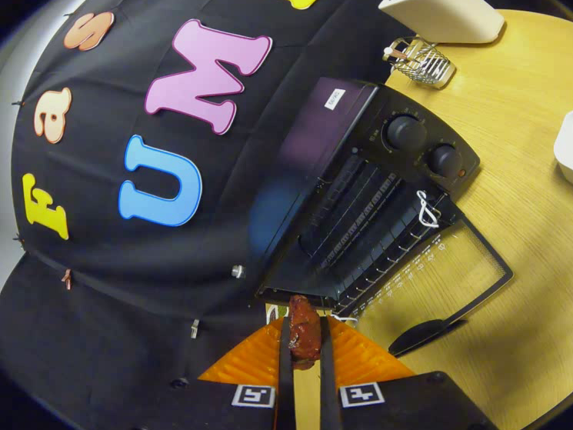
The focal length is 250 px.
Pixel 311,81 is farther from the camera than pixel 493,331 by 0.458 m.
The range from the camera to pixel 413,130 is 0.187 m.
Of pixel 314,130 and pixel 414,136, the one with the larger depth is pixel 314,130.
